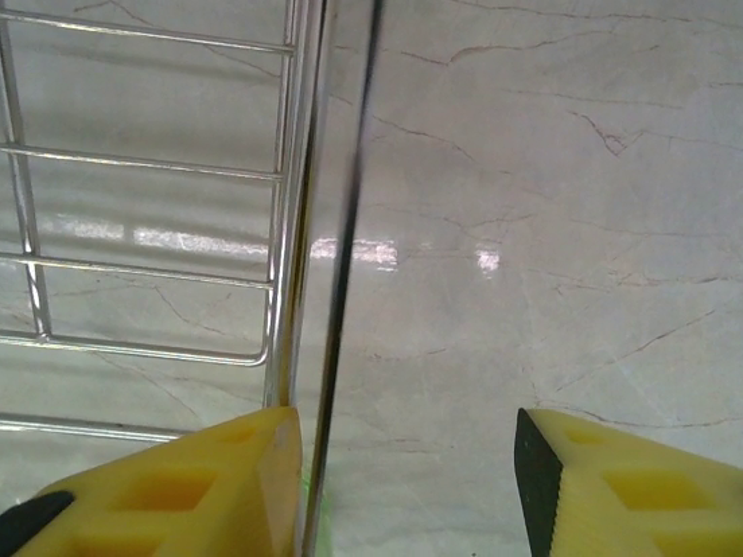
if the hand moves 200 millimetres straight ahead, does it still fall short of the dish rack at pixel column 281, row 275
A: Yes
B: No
B
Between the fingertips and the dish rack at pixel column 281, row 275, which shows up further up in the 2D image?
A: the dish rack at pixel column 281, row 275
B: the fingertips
A
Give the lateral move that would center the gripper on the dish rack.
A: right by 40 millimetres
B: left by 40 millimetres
B
